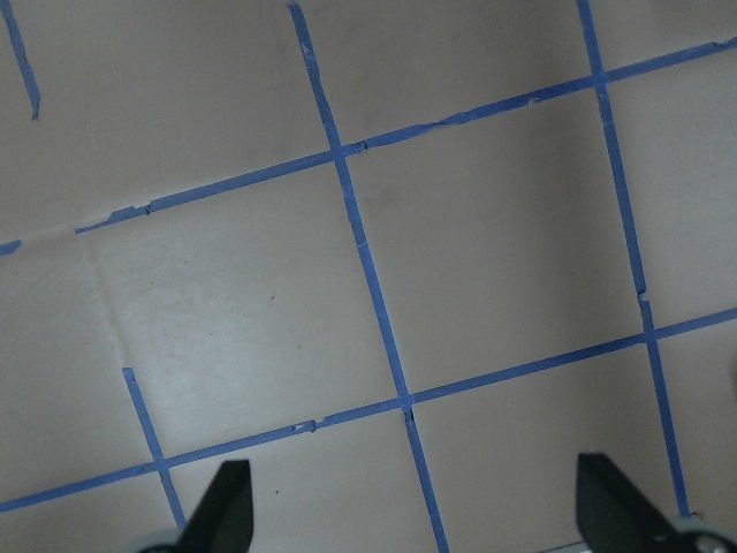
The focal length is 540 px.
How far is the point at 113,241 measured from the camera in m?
0.494

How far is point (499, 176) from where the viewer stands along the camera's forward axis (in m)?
0.484

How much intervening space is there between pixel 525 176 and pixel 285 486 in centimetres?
37.8

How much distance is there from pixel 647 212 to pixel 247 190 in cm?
36.7

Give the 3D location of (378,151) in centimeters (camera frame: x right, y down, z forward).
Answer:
(0.8, -11.4, 48.0)

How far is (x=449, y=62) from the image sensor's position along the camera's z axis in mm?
468

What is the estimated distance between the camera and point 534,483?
53.3cm

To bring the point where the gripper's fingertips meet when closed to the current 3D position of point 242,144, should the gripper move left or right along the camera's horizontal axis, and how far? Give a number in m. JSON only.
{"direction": "left", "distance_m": 0.126}

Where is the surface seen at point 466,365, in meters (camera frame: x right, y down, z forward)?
(0.093, 0.084, 0.513)

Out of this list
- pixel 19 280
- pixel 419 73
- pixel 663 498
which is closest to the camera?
pixel 419 73

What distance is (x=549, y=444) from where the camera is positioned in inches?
20.72

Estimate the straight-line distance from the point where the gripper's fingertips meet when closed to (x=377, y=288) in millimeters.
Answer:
344

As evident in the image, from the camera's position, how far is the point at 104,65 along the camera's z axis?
0.467 m

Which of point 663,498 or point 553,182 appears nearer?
point 553,182

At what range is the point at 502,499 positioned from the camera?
1.755ft

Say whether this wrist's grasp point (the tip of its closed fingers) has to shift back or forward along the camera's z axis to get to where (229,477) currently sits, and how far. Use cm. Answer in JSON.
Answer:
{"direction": "back", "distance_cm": 2.7}

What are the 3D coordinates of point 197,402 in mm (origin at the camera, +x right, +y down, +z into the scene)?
(-167, 120, 518)

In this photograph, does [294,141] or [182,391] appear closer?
[294,141]

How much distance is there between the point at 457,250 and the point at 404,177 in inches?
3.26

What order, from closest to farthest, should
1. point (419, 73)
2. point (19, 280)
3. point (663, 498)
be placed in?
1. point (419, 73)
2. point (19, 280)
3. point (663, 498)

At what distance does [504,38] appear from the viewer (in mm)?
464

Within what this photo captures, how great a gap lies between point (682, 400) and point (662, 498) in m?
0.104

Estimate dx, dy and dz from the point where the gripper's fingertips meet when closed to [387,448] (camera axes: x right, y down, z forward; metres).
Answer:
(0.005, 0.110, 0.366)

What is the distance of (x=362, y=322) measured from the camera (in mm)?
506

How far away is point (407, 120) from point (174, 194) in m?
0.220

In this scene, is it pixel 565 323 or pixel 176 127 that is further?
pixel 565 323

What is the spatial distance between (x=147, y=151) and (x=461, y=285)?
0.310 m
